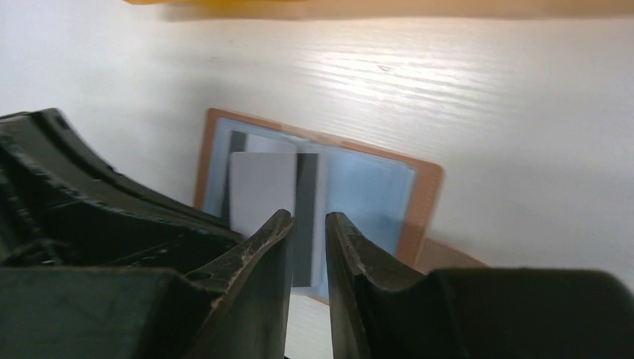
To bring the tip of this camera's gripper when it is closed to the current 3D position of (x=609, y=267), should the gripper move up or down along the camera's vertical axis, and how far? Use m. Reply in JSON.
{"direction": "down", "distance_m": 0.023}

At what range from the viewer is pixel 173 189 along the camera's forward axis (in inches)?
9.83

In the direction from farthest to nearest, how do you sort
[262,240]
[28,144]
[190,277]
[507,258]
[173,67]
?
[173,67]
[507,258]
[28,144]
[262,240]
[190,277]

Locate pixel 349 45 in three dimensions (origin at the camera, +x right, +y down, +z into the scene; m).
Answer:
(0.020, -0.076, 0.184)

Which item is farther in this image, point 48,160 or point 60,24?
point 60,24

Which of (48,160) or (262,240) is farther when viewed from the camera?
(48,160)

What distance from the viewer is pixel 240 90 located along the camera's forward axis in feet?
0.71

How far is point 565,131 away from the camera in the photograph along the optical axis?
14.9cm

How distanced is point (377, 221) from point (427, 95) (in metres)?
0.07

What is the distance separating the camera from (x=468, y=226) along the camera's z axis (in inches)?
6.70

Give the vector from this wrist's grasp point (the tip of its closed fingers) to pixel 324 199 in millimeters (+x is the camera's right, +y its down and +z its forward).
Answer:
(9, -6, 46)

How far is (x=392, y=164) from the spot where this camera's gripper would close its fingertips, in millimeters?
61

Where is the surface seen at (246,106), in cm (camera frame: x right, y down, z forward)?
(-4.6, -4.8, 21.6)

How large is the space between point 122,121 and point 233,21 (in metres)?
0.13

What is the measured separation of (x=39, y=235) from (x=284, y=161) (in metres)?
0.12

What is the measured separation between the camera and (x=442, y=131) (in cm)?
17.0

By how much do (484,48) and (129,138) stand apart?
0.851 ft

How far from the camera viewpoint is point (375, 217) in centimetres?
18.5

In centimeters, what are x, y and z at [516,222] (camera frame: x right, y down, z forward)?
(10.2, 2.2, 16.1)

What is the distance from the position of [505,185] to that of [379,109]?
76 mm

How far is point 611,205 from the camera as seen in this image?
0.15 metres

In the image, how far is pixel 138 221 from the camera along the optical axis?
6.04 inches

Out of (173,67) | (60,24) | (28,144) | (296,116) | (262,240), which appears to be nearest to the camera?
(262,240)

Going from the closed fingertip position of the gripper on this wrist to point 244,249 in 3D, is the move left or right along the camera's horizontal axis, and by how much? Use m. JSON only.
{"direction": "left", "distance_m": 0.018}

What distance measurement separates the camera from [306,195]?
0.20 metres

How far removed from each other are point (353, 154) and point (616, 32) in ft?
0.42
